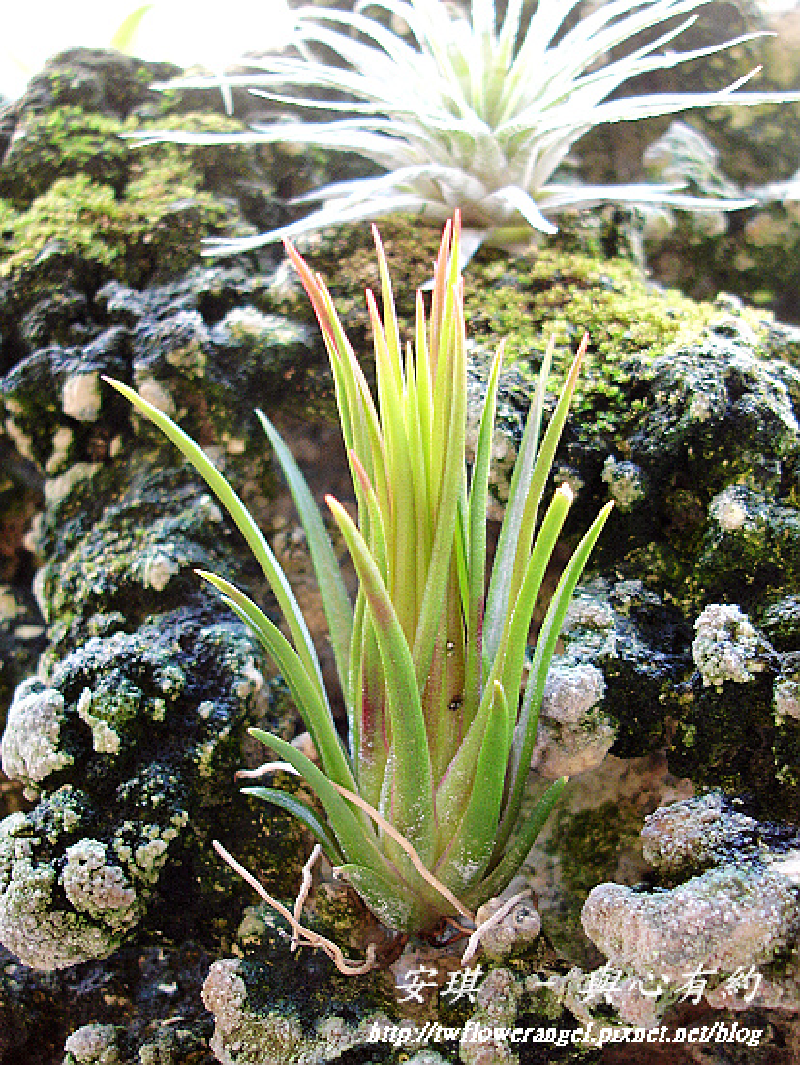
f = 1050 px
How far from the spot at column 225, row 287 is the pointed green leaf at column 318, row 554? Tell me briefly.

Straight line: 6 cm.

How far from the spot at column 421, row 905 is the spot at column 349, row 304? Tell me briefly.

Straight line: 9 cm.

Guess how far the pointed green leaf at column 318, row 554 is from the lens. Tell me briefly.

Close to 14 cm.

